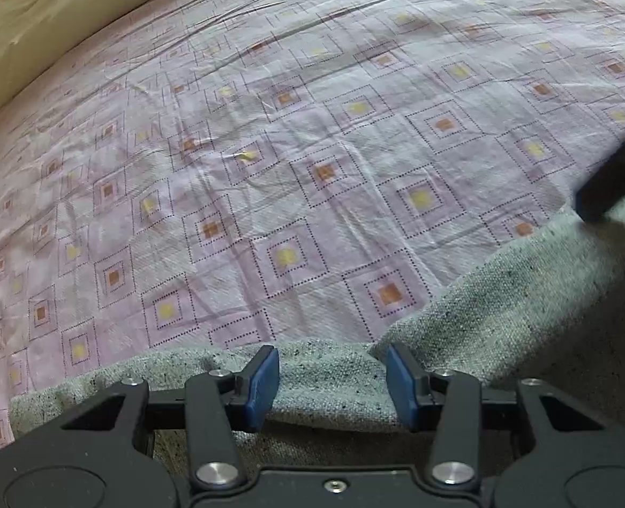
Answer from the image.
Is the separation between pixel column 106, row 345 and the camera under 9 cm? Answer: nope
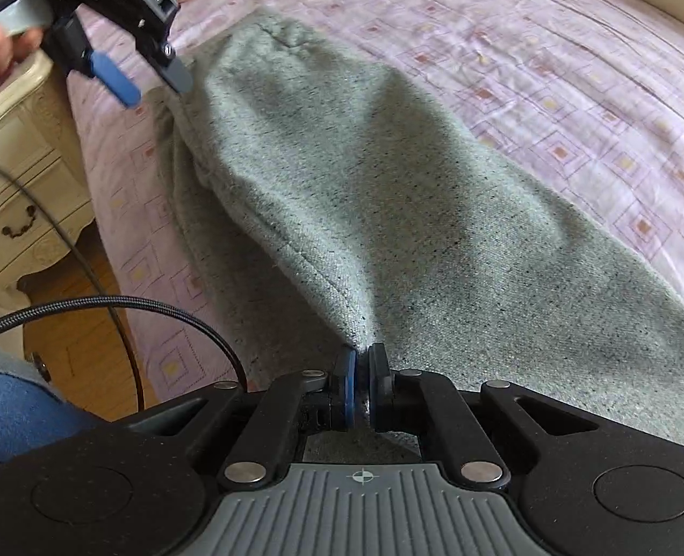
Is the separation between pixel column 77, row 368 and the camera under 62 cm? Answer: nope
